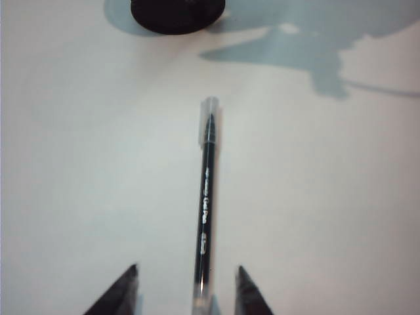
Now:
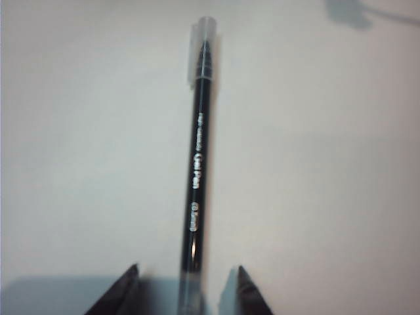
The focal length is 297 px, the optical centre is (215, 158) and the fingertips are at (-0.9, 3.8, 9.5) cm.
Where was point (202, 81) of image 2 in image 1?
[208, 144]
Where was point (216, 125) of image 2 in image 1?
[219, 176]
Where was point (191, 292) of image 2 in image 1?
[202, 298]
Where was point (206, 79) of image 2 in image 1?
[211, 143]
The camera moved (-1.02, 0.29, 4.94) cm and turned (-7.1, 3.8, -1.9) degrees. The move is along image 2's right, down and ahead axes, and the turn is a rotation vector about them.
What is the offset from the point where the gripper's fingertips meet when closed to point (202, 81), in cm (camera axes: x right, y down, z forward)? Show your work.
In image 1: (208, 144)
Lens distortion: small
With the camera's turn undone = (208, 144) rotated by (7.1, -3.8, 1.9) degrees = (189, 106)
Shift in y = 106 - 81 = 25 px
Pixels from centre = 106 - 158 = -52 px
Depth = (focal length · move down - pixels from centre · move ahead) / shift = (297 · 0.29 - (-52) · 4.94) / 25 = (86.13 - (-256.88)) / 25 = 343.01 / 25 = 13.7 cm
Right of the camera = (x - centre x) · depth / focal length = (202 - 215) · 13.7 / 297 = -0.6 cm
Down from the camera = (y - centre y) · depth / focal length = (81 - 158) · 13.7 / 297 = -3.6 cm
From the fingertips = (right, down, depth) - fingertips = (-0.6, -3.6, 13.7) - (-0.9, 3.8, 9.5) = (0.3, -7.4, 4.2) cm
Between the fingers? no
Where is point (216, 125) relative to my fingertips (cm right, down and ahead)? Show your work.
In image 1: (219, 176)
Lens distortion: small
With the camera's turn undone = (219, 176) rotated by (7.1, -3.8, 1.9) degrees = (199, 139)
Shift in x = 199 - 216 = -17 px
Pixels from centre = 199 - 215 = -16 px
Depth = (focal length · move right - pixels from centre · move ahead) / shift = (297 · (-1.02) - (-16) · 4.94) / (-17) = (-302.94 - (-79.04)) / (-17) = -223.9 / (-17) = 13.2 cm
Right of the camera = (x - centre x) · depth / focal length = (216 - 215) · 13.2 / 297 = 0.0 cm
Down from the camera = (y - centre y) · depth / focal length = (125 - 158) · 13.2 / 297 = -1.5 cm
From the fingertips = (right, down, depth) - fingertips = (0.0, -1.5, 13.2) - (-0.9, 3.8, 9.5) = (0.9, -5.3, 3.7) cm
Between the fingers? no
